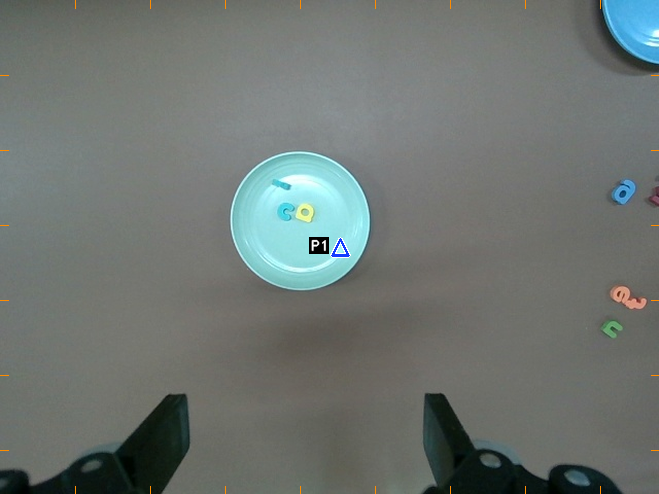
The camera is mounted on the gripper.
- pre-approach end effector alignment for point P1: right: 2.1cm, up: 3.1cm
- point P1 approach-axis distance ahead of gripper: 42.7cm
